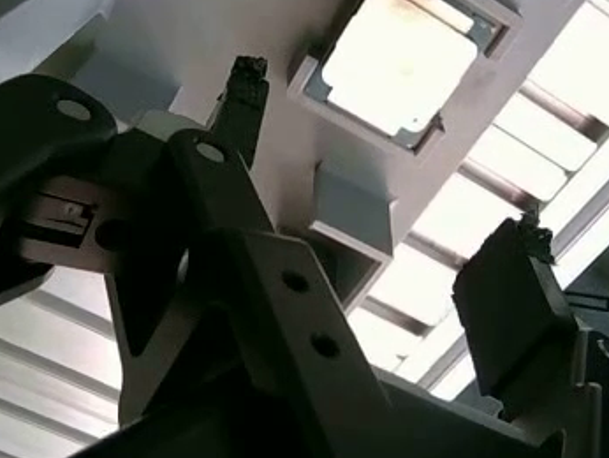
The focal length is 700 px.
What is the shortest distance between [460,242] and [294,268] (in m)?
0.223

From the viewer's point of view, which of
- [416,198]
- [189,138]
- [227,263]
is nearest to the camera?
[227,263]

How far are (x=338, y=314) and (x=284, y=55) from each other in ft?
0.603

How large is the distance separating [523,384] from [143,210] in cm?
7.3

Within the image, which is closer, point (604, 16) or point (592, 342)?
point (592, 342)

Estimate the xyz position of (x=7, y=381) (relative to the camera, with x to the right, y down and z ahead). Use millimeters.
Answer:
(-151, 78, 361)

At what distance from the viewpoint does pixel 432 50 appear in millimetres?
234

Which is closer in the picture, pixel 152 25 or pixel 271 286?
pixel 271 286

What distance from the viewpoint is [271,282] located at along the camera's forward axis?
0.278 ft

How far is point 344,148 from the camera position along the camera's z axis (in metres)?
0.272

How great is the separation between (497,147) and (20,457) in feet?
1.005

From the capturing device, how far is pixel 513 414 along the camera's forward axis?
0.397 ft

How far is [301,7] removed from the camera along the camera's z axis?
244mm

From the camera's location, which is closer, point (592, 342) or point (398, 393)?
point (398, 393)

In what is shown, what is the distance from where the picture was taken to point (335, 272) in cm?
28.6

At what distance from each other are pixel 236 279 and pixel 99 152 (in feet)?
0.107

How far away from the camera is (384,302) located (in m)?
0.323

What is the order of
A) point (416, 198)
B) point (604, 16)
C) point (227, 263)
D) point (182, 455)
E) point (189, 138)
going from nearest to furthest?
point (182, 455)
point (227, 263)
point (189, 138)
point (604, 16)
point (416, 198)

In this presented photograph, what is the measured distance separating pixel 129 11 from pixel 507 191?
164 mm

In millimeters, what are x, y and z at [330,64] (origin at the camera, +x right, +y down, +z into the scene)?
(9, -56, 239)

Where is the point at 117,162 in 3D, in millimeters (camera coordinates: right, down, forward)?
(-28, -10, 105)

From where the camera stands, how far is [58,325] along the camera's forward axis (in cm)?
33.8

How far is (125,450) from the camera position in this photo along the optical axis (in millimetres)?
66
